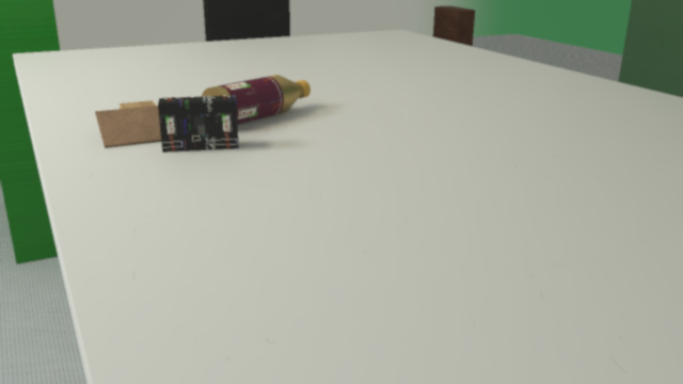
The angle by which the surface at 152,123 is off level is 18°.
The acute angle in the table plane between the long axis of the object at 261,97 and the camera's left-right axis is 48°.
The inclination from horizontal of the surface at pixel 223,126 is 90°.
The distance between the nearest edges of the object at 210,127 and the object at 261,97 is 47 mm.
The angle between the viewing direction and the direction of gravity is 68°.
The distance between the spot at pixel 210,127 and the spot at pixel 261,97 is 147 mm.
